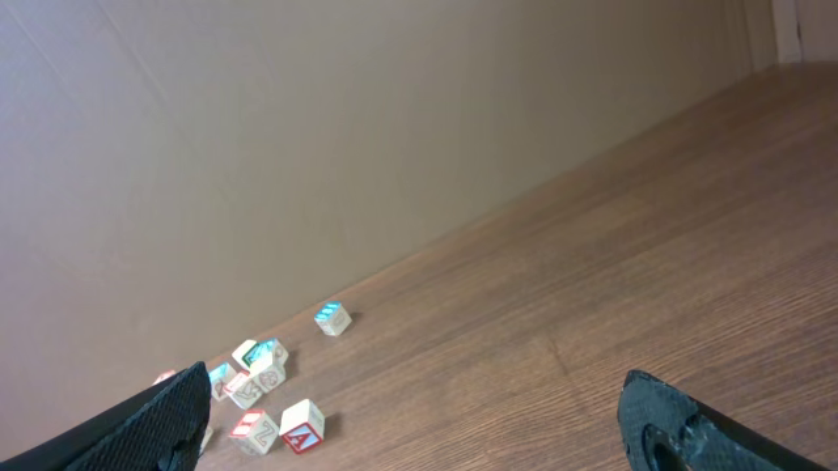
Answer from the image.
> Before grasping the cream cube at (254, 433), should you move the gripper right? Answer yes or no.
no
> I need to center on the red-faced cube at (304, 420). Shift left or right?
left
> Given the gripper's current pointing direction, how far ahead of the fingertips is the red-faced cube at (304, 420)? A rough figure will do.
0.20 metres
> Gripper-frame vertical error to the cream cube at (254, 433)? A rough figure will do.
down 0.27 metres
